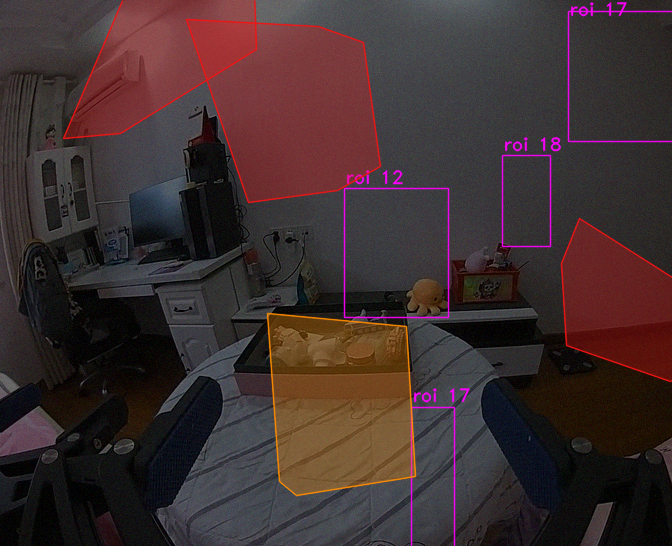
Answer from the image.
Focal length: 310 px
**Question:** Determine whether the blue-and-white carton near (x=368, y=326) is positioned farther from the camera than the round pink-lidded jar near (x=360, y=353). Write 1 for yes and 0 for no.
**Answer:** 1

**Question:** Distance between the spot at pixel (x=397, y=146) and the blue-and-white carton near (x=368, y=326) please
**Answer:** 1.19 meters

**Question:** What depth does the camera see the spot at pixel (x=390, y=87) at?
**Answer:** 1.38 meters

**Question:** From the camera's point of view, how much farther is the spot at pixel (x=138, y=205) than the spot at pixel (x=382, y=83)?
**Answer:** 0.28 meters

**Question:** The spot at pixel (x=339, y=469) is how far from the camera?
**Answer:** 0.31 meters

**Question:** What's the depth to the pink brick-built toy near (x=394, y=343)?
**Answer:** 0.49 meters

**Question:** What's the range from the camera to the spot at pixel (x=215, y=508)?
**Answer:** 0.26 meters

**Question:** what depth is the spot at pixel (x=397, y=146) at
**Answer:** 1.47 meters

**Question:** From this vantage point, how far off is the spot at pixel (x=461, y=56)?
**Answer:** 1.25 meters

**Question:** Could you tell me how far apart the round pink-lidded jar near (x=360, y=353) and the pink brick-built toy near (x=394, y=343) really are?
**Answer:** 0.07 meters

